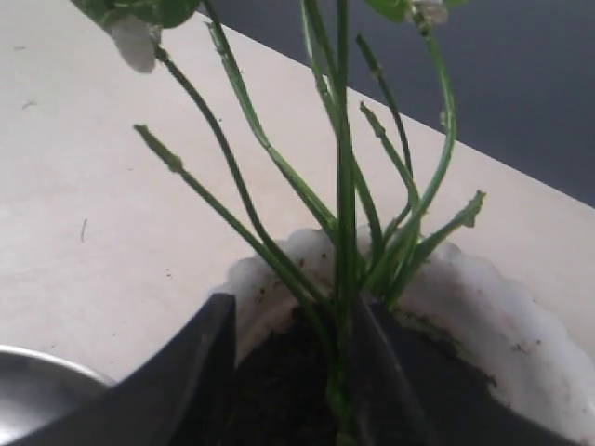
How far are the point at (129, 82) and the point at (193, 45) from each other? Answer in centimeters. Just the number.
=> 10.6
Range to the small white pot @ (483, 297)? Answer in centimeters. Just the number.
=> 16.8
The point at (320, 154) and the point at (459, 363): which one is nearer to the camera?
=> point at (459, 363)
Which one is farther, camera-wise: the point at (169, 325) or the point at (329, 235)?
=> point at (169, 325)
